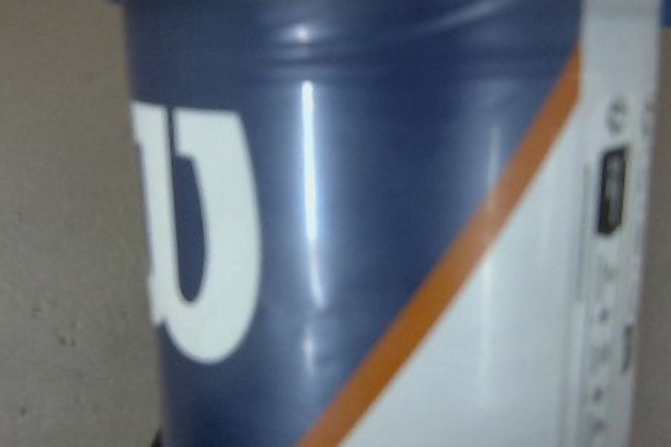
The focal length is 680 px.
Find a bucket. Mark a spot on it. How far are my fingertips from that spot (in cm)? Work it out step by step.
Where the fingertips would meet: at (373, 423), depth ≈ 16.0 cm
Bucket: at (393, 60), depth ≈ 8.1 cm
Forward = object depth − fingertip depth = 8.1 − 16.0 = -7.9 cm
Right of the fingertips ≈ -0.4 cm
Down from the fingertips ≈ -7.2 cm
Distance = √(forward² + right² + down²) = √((-7.9)² + (-0.4)² + (-7.2)²) = 10.7 cm
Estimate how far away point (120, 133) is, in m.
0.178
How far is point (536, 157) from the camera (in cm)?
8.7
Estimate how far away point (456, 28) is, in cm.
8.0
